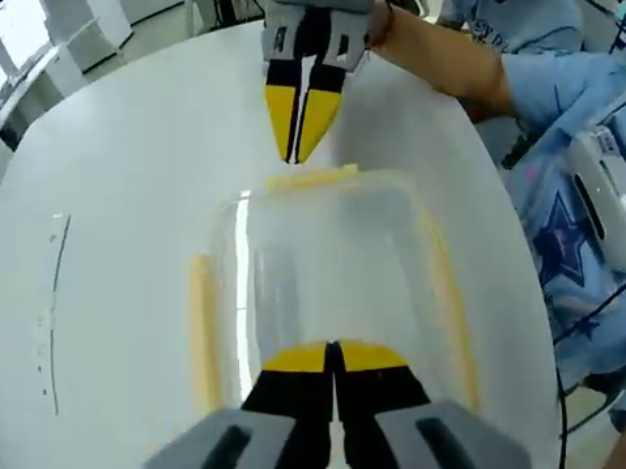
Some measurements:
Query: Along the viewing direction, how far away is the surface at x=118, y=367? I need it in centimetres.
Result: 20.4
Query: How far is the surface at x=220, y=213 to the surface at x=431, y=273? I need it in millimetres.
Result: 202
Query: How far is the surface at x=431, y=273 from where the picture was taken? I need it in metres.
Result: 0.212
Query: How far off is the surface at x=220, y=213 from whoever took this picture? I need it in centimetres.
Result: 26.0
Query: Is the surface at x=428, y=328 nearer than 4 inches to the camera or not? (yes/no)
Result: No
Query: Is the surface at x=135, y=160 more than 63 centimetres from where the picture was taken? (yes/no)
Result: No
